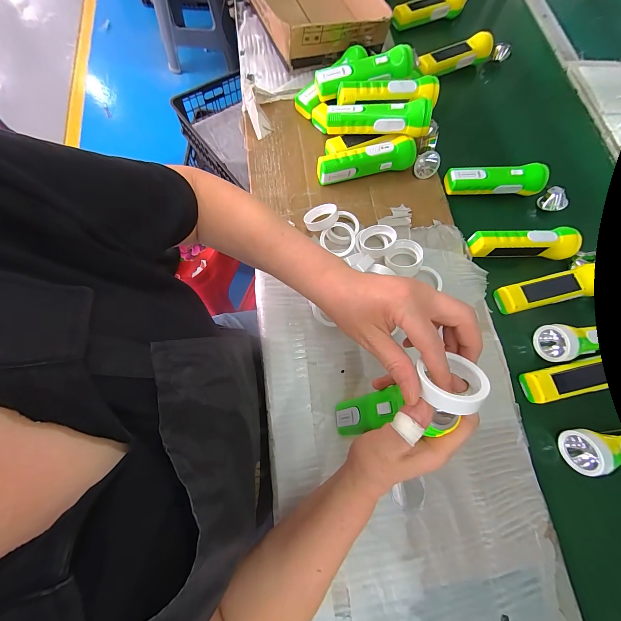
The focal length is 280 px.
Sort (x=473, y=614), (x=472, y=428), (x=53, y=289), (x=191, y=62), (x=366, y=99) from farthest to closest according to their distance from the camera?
(x=191, y=62), (x=366, y=99), (x=473, y=614), (x=472, y=428), (x=53, y=289)

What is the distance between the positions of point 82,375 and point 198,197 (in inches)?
8.30

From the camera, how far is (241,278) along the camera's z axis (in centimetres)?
83.5

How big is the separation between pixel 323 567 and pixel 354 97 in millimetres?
592

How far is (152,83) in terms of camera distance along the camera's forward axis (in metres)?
1.345

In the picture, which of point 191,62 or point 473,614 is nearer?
point 473,614

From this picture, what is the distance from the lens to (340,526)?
0.811ft

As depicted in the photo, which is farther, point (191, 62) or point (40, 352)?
point (191, 62)

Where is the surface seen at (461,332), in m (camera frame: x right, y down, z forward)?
(0.120, 0.017, 0.218)

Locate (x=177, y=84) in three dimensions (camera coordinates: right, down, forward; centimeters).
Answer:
(-65.2, -111.2, 135.9)

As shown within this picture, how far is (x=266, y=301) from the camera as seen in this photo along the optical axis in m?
0.397

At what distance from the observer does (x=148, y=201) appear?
233mm

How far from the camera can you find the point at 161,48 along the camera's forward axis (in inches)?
52.91

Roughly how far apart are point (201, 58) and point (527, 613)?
203.0cm

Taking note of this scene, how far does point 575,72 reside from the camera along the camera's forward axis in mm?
534

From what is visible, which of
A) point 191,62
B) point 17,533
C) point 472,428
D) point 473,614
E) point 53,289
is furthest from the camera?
point 191,62

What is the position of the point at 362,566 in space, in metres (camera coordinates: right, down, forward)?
(0.059, 0.291, 0.313)

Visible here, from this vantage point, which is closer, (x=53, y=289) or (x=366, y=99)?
(x=53, y=289)

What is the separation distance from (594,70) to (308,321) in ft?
2.421

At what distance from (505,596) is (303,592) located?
0.241 m

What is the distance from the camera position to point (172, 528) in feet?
0.523

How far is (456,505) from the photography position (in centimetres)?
33.0

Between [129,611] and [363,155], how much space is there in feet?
1.711
